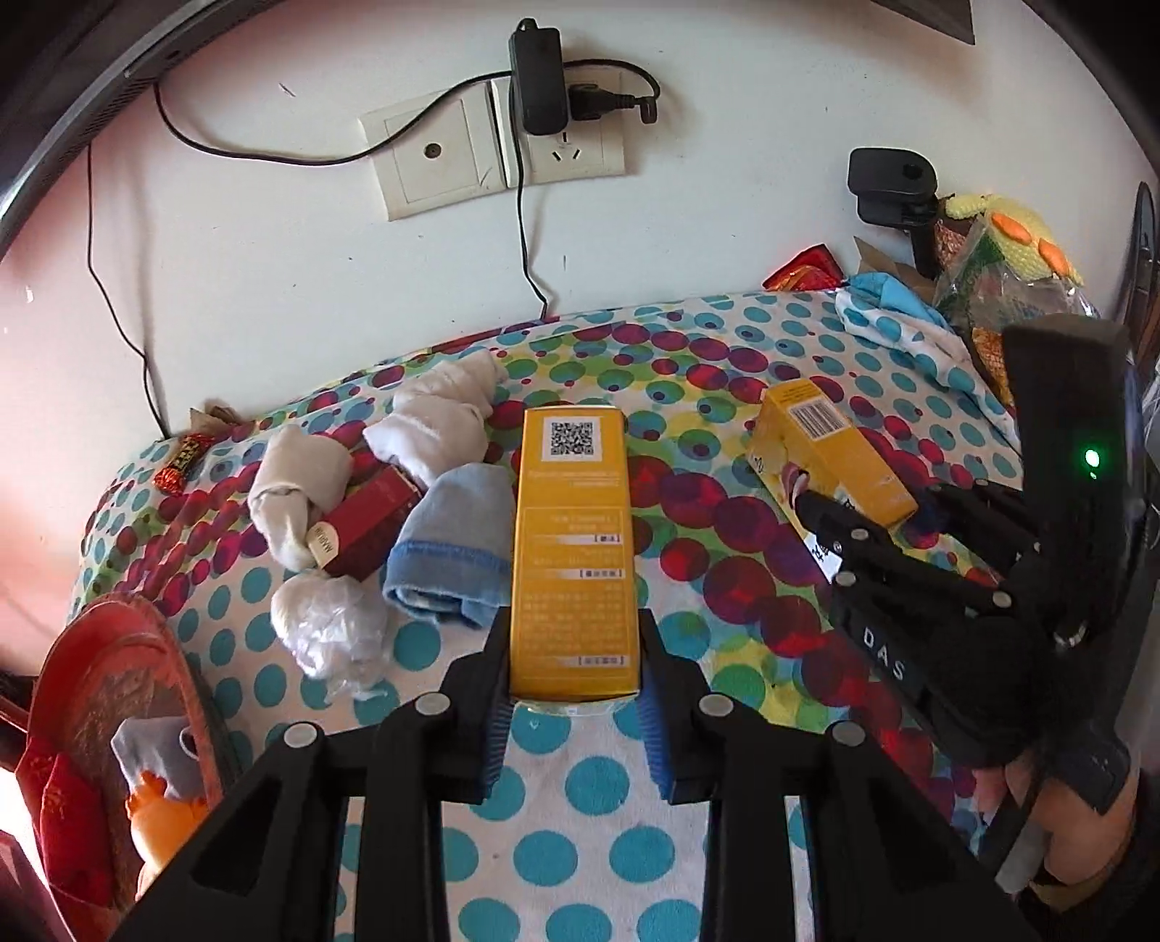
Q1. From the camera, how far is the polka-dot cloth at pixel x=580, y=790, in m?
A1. Maybe 0.142 meters.

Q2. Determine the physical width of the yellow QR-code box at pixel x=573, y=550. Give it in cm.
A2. That'd be about 3.0 centimeters.

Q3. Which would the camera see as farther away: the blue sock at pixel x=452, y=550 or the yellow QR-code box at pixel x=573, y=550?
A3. My answer is the blue sock.

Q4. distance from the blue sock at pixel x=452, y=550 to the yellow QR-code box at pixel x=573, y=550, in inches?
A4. About 2.9 inches.

